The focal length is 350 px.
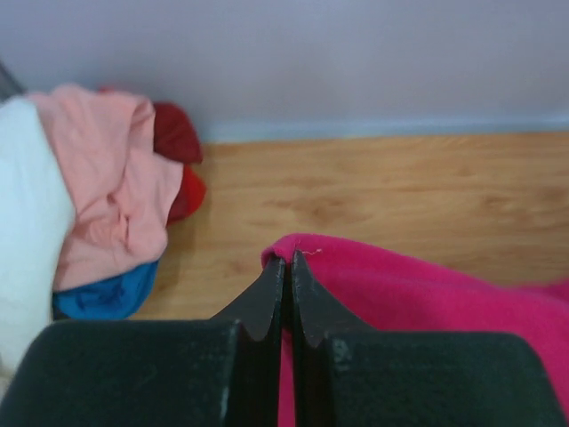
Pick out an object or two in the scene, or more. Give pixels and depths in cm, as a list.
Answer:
- blue shirt (107, 298): 41.0 cm
- cream shirt (27, 231): 37.5 cm
- red shirt (176, 148): 50.4 cm
- salmon shirt (116, 196): 42.7 cm

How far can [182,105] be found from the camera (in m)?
0.59

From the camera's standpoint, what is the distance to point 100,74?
20.66 inches

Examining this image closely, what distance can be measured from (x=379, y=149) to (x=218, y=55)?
1.059ft

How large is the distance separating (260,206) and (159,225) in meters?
0.19

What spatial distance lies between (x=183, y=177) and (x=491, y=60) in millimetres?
517

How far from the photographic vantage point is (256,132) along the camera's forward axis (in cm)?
65.1

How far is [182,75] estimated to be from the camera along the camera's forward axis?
0.54 m

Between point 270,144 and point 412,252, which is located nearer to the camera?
point 412,252

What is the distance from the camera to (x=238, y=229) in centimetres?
56.3

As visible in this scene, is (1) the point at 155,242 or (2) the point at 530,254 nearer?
(1) the point at 155,242

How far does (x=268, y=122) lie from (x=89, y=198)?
345mm

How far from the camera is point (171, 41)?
1.585 feet

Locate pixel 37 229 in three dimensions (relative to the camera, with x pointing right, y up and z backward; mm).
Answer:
(-279, -14, -378)

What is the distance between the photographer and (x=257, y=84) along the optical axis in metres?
0.56

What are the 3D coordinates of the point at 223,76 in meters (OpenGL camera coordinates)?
(-0.106, 0.219, -0.545)

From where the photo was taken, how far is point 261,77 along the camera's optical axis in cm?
55.2

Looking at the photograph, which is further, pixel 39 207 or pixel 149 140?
pixel 149 140
